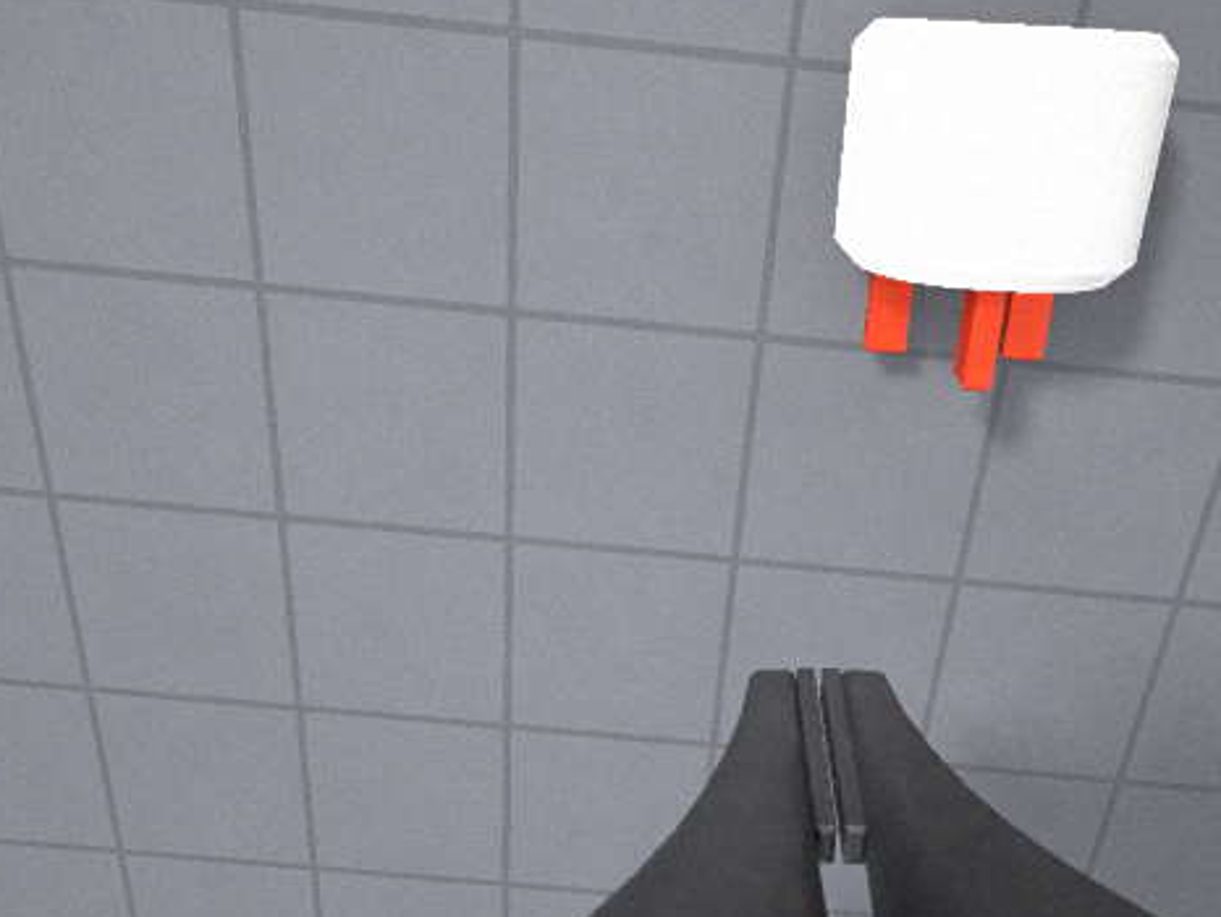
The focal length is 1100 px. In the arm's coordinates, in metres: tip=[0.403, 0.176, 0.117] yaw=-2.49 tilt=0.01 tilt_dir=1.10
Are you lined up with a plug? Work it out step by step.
Plug: at (996, 171)
Where the gripper would land: (783, 406)
Offset right in the picture ≈ 0.024 m
Offset up in the picture ≈ 0.042 m
Picture right, in the arm's axes = (cos(yaw), sin(yaw)) = (cos(-2.49), sin(-2.49)) = (-0.795, -0.606)
Picture up, in the arm's axes = (-sin(yaw), cos(yaw)) = (0.606, -0.795)
Move = offset right · picture right + offset up · picture up = 0.024 · (-0.795, -0.606) + 0.042 · (0.606, -0.795) = (0.006, -0.048) m
New position = tip + move = (0.403, 0.176) + (0.006, -0.048) = (0.409, 0.128) m
Distance to move = √(0.006² + (-0.048)²) = 0.048 m
Lined up (within 0.02 m)? 0.048 ≥ 0.02, so no
